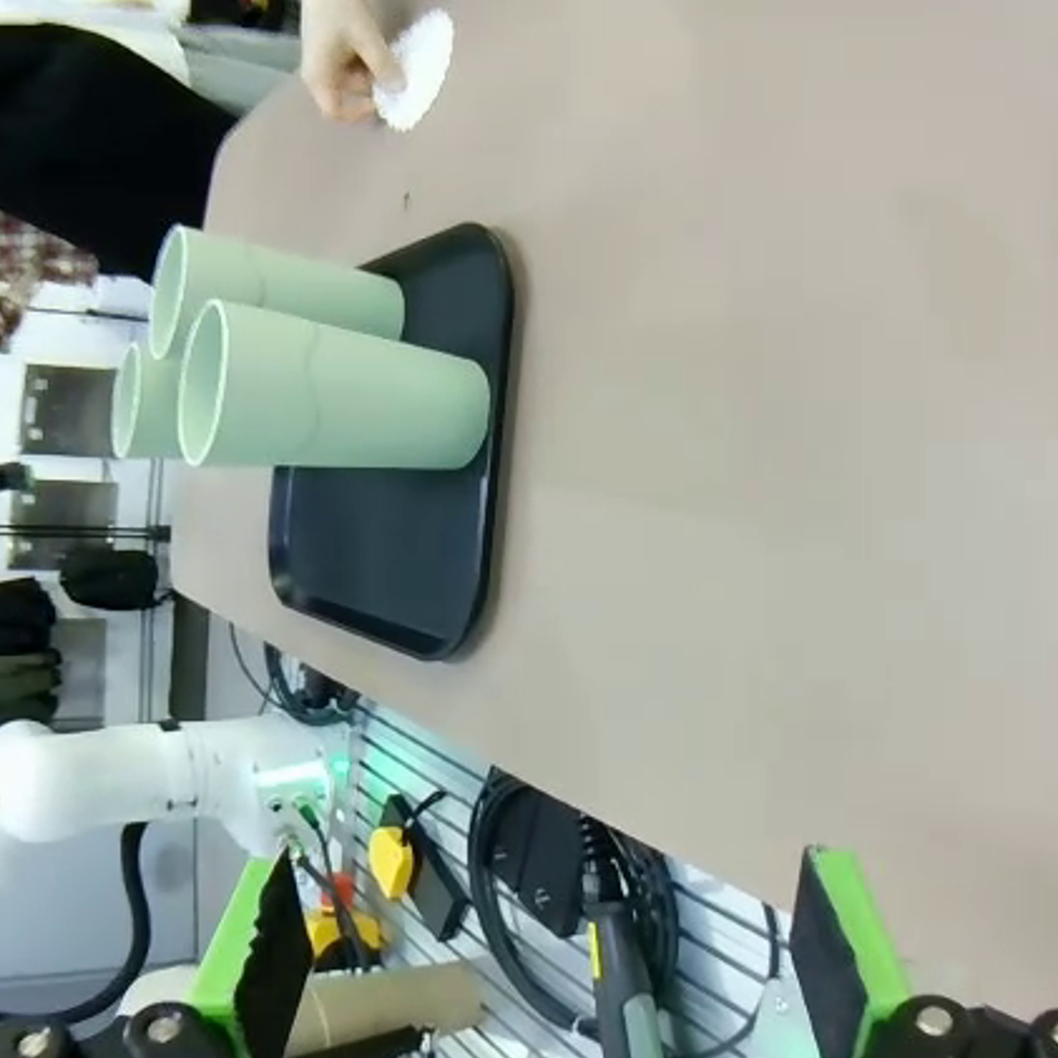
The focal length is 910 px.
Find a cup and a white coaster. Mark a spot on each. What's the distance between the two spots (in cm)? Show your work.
Cup: at (280, 388), depth ≈ 42.3 cm
White coaster: at (425, 49), depth ≈ 58.2 cm
Offset across the image ≈ 31.7 cm
Depth offset = 58.2 − 42.3 = 15.9 cm
Distance = √(offset across the image² + depth offset²) = √(31.7² + 15.9²) = 35.5 cm
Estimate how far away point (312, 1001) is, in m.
0.704
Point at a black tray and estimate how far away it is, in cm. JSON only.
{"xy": [380, 556], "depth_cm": 61.8}
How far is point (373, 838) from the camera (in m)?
0.880
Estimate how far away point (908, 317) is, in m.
0.295
